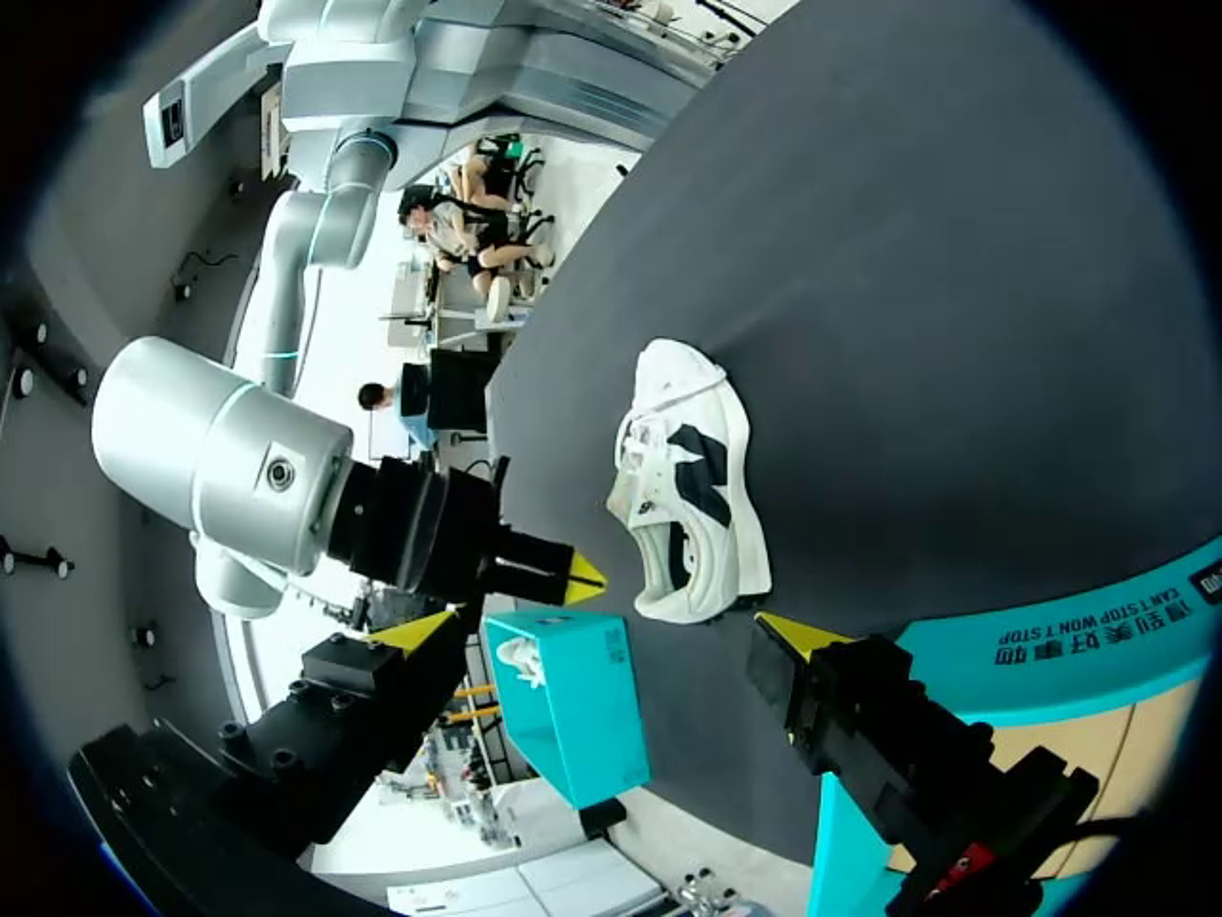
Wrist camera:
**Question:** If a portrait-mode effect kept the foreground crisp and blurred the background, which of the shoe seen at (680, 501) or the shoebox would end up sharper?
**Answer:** the shoe

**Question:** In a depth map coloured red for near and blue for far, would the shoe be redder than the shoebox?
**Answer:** yes

